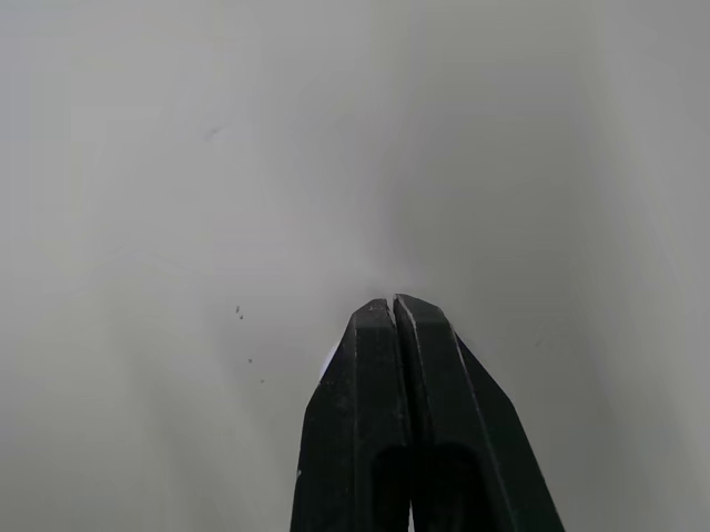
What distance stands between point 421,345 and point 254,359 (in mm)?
55

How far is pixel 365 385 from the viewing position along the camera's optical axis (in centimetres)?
6.5

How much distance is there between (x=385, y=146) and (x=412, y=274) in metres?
0.031

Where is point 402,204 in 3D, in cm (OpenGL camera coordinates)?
(1.1, 1.6, -10.5)

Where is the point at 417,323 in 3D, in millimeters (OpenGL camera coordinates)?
(11, -10, -76)

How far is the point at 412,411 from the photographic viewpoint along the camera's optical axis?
0.215 ft

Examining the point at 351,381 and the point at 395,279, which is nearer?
the point at 351,381

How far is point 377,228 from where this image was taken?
0.106 metres

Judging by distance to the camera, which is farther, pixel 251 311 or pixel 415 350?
pixel 251 311

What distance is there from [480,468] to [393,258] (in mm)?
59

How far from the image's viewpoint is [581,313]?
0.347 feet

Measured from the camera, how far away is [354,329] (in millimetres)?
78

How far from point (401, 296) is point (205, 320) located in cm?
5.1

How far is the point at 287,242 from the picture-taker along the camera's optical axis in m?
0.107

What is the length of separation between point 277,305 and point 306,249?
1.6cm

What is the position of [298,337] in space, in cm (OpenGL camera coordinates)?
(-1.5, -1.7, -11.0)

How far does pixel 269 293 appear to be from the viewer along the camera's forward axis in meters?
0.109

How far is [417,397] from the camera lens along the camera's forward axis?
2.57 inches

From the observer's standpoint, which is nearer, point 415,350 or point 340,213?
point 415,350

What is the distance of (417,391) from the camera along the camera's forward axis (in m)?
0.066
